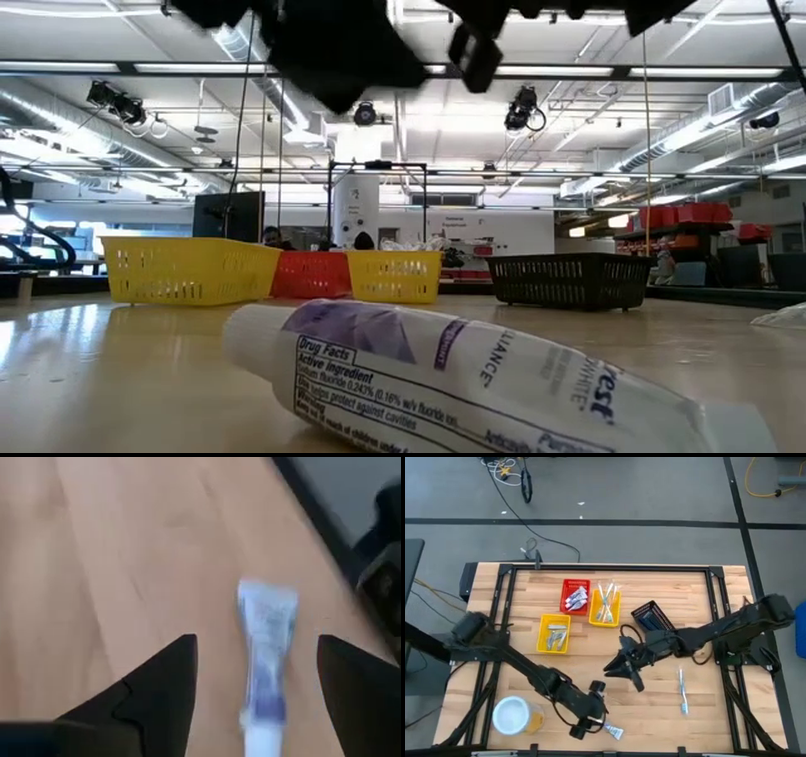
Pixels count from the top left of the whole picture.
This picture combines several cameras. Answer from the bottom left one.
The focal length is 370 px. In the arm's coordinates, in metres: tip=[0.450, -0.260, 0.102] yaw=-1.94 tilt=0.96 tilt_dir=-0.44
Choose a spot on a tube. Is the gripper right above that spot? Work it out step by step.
Tube: at (265, 671)
Where the gripper would land: (231, 729)
Error right in the picture ≈ 0.015 m
Error up in the picture ≈ 0.023 m
Picture right, in the arm's axes = (cos(yaw), sin(yaw)) = (cos(-1.94), sin(-1.94)) = (-0.361, -0.933)
Picture up, in the arm's axes = (-sin(yaw), cos(yaw)) = (0.933, -0.361)
Move = error right × picture right + error up × picture up = 0.015 × (-0.361, -0.933) + 0.023 × (0.933, -0.361) = (0.016, -0.022) m
Target = tip + move = (0.450, -0.260) + (0.016, -0.022) = (0.466, -0.282) m
Distance to move = √(0.016² + (-0.022)²) = 0.027 m
Lined up (within 0.02 m)? 0.027 ≥ 0.02, so no
